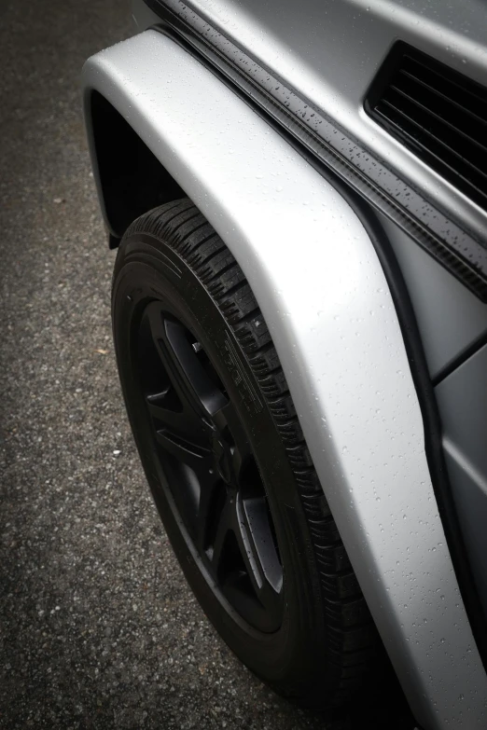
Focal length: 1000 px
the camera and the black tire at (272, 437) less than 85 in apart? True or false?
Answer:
true
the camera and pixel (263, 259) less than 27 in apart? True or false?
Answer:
false
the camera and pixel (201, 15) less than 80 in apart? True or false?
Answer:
true
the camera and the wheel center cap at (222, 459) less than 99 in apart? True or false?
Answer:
true
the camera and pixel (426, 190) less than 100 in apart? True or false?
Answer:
true
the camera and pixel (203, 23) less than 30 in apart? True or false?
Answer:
false
